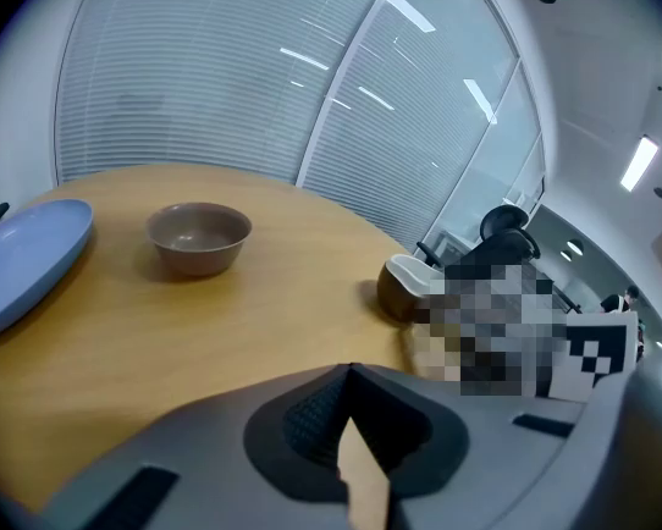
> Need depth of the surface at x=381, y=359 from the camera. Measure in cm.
16.9
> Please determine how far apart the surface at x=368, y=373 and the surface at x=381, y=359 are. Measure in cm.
9.7
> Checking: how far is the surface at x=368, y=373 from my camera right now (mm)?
86
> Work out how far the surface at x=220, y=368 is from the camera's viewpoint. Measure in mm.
115
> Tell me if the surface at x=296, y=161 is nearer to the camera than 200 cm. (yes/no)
yes
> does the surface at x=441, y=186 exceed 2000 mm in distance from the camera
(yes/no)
no
